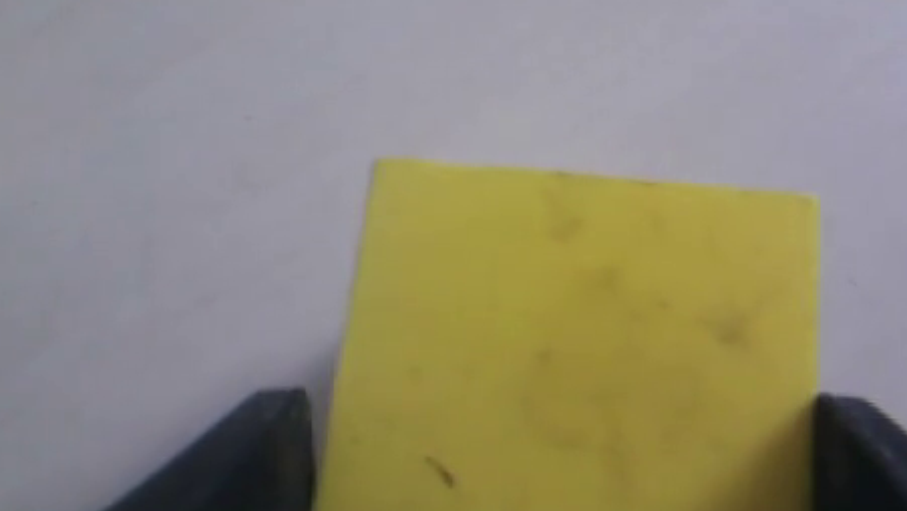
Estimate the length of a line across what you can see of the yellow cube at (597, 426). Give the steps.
Physical size: about 5.6 cm
Edge pixels: (335, 400), (810, 448)
Apparent size = sqrt((810 - 335)^2 + (448 - 400)^2) = 477 px
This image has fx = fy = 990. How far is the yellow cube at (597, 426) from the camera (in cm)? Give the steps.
Distance = focal length * physical size / apparent size = 990 * 5.6 / 477 = 11.6 cm
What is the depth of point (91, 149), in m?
0.274
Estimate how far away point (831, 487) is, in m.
0.108
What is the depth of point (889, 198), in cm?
28.2
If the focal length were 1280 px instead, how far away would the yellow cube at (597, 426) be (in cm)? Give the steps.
Distance = focal length * physical size / apparent size = 1280 * 5.6 / 477 = 15.0 cm
